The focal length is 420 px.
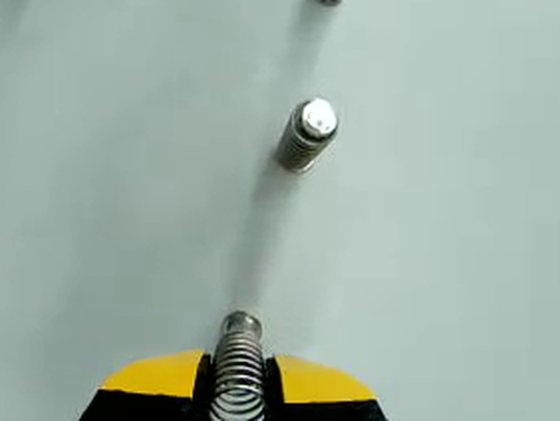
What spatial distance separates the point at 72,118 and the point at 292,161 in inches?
4.11

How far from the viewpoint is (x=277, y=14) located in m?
0.189

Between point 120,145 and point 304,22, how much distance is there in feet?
0.348

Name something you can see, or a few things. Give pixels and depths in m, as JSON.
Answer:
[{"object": "spring", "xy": [237, 378], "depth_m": 0.102}]

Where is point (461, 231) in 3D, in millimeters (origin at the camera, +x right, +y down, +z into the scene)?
(88, 12, 191)

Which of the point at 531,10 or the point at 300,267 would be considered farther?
the point at 531,10

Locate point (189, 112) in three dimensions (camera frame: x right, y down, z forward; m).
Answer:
(-0.040, -0.044, 0.182)

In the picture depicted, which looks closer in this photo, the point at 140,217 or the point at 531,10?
the point at 140,217

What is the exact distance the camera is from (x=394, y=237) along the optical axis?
188mm

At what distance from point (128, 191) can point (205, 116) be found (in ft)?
0.159

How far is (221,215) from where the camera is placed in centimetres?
18.1

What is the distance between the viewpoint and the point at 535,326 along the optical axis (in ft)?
0.632

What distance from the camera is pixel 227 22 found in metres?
0.186

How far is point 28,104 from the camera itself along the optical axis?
17.4 centimetres

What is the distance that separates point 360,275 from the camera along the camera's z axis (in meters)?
0.185

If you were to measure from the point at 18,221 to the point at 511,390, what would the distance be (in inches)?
10.45

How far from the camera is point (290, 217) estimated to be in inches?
7.23

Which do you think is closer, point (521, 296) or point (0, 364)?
point (0, 364)
